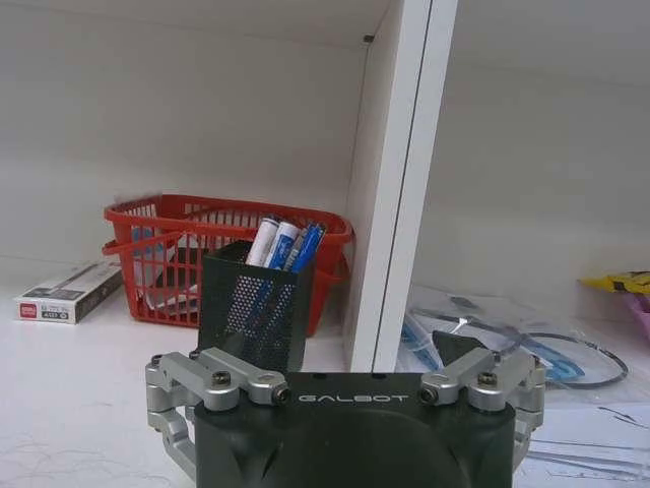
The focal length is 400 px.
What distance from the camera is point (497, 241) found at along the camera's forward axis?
22.36 inches

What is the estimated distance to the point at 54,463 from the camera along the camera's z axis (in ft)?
0.755

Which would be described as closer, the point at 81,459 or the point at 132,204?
the point at 81,459

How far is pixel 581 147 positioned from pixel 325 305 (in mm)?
409

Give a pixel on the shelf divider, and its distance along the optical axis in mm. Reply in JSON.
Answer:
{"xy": [391, 203], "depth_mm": 312}

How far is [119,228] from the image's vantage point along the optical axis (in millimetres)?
377

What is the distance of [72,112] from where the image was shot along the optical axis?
0.517 m

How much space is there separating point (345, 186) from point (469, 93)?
20.3 centimetres

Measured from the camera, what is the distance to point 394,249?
32.0 centimetres

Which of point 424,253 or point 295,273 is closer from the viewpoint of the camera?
point 295,273

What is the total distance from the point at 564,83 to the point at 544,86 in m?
0.025

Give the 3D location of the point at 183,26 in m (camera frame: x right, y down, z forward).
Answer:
(-0.172, -0.275, 0.493)

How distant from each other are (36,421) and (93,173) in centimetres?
36.9

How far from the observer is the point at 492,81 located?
0.517 metres

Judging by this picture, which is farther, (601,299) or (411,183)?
(601,299)

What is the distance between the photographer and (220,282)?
28.3cm

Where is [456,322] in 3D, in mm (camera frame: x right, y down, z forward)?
(120, 67, 352)

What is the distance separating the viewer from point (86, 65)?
1.655 ft
